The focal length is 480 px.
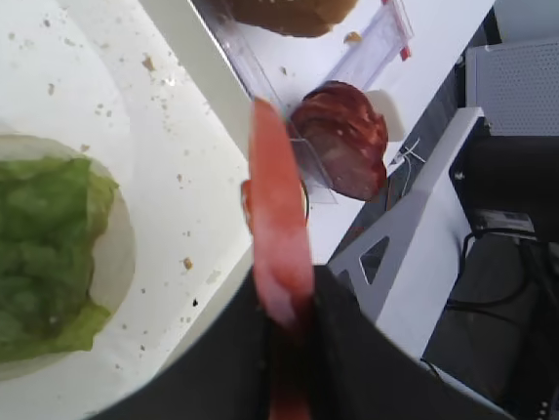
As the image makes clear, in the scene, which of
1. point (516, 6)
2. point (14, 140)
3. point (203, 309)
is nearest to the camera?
point (14, 140)

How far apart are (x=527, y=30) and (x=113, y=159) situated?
1850mm

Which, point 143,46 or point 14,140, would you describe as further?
point 143,46

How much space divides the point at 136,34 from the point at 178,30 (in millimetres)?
20

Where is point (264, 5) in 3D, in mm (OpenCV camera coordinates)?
(-7, -95, 219)

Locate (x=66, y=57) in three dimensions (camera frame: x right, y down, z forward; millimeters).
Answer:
(-90, -65, 203)

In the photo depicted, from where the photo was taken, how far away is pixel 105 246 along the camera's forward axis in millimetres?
207

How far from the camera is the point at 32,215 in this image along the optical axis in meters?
0.17

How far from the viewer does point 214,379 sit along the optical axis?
0.07 metres

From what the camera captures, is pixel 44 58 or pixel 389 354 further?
pixel 44 58

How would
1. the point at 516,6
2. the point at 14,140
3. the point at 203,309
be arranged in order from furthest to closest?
1. the point at 516,6
2. the point at 203,309
3. the point at 14,140

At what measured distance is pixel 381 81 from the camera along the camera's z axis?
0.37m

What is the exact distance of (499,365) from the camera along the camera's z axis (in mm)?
2730

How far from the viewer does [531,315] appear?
294.3 centimetres

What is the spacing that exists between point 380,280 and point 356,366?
1.361 ft

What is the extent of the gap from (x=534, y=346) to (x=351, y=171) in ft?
10.07

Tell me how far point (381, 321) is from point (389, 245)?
3.55 inches

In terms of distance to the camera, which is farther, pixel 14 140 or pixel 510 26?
pixel 510 26

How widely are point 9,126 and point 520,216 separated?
0.39 m

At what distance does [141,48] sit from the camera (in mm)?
227

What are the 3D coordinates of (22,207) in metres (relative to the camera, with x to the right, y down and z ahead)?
(-0.088, -0.001, 0.167)

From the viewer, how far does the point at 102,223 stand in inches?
7.92

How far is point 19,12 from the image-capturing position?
0.19 meters
